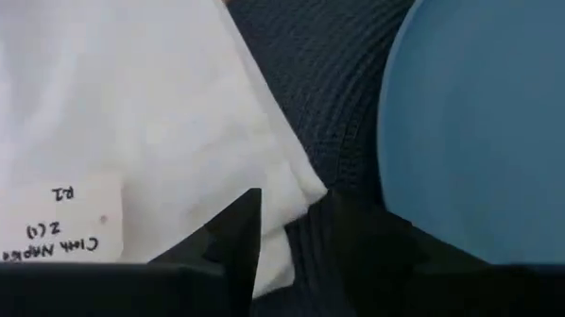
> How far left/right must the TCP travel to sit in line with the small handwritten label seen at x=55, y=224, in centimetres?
left: 9.6 cm
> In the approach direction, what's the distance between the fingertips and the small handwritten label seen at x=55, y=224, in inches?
0.3 in
